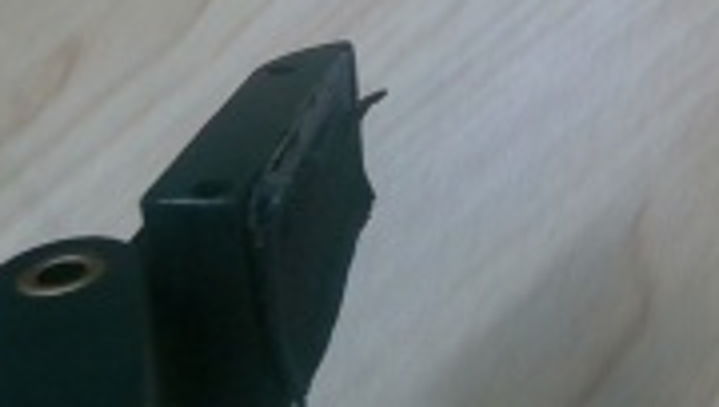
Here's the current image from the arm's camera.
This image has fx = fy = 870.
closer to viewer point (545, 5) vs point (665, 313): Point (665, 313)
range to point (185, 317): 0.082 m
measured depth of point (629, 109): 0.146 m
